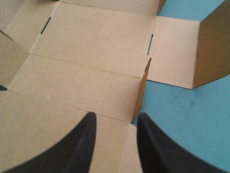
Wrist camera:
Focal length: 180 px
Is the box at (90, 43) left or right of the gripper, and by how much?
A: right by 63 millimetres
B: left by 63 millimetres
B
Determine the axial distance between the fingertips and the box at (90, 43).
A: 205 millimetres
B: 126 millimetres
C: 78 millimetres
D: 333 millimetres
D
